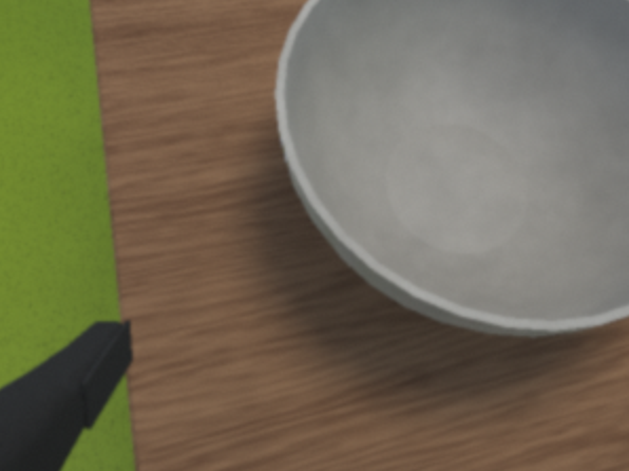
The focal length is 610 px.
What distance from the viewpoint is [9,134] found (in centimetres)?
109.2

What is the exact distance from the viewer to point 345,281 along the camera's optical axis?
0.897ft

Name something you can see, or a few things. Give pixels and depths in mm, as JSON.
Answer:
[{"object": "bowl", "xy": [501, 136], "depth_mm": 302}]

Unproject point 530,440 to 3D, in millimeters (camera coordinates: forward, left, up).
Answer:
(253, -88, -83)

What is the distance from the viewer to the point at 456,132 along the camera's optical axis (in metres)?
0.30

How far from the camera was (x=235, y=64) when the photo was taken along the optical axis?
1.032 feet

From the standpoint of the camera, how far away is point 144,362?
0.26 metres

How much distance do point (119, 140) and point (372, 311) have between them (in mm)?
143

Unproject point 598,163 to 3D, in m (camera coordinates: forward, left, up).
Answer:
(0.279, -0.134, 0.034)

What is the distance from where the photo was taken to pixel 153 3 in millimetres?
326

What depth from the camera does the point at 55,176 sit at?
1.07 meters

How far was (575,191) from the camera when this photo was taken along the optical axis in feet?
0.93
